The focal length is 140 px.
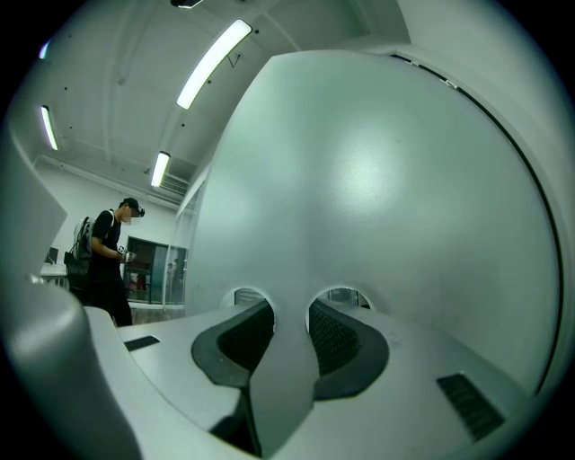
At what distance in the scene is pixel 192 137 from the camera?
7.225ft

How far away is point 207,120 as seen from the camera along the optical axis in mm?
1931

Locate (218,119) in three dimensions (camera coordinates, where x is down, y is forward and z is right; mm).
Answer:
(-2049, 1962, -1310)

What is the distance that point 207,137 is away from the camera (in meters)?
2.286

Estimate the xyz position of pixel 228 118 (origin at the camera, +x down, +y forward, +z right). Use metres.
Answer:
(-2.047, 1.960, -1.106)

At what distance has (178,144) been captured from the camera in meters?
2.240

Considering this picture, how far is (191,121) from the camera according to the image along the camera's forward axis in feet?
6.122

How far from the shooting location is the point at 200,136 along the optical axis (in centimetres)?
220.7

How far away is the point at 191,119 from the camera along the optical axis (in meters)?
1.830

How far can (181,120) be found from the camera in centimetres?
178.0
